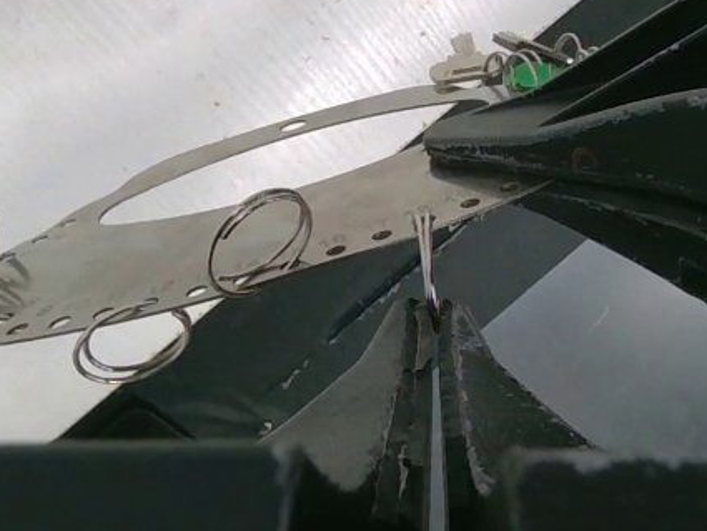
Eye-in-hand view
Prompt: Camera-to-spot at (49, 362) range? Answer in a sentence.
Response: The distance from the camera to the spot at (49, 362) is 37.8 cm.

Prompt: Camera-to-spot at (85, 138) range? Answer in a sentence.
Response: The distance from the camera to the spot at (85, 138) is 33.6 cm.

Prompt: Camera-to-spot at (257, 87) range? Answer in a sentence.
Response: The distance from the camera to the spot at (257, 87) is 34.6 cm.

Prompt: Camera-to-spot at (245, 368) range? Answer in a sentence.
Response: The distance from the camera to the spot at (245, 368) is 41.0 cm.

